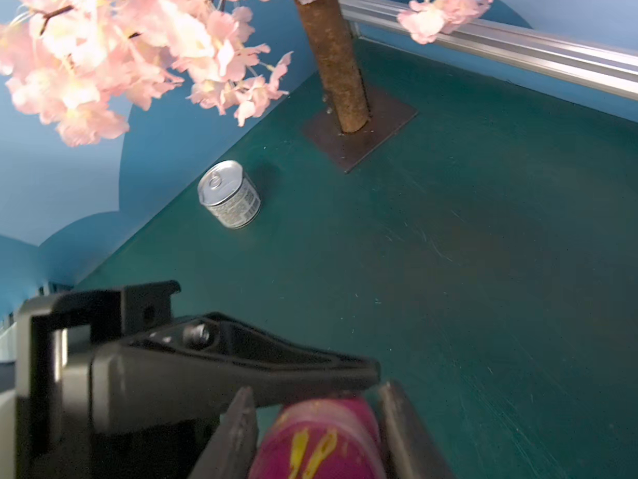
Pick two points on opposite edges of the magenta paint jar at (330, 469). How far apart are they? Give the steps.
True size ≈ 2.5 cm
Opposite edges: (250, 469), (385, 469)
Size in the image = 385 − 250 = 135 px
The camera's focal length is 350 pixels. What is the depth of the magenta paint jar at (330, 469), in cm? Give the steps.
Distance = focal length × true size / size in the image = 350 × 2.5 / 135 = 6.5 cm
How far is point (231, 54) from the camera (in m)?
0.248
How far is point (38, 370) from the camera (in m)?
0.106
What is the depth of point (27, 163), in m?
0.515
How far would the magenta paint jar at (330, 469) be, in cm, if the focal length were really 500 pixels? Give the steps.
Distance = focal length × true size / size in the image = 500 × 2.5 / 135 = 9.3 cm
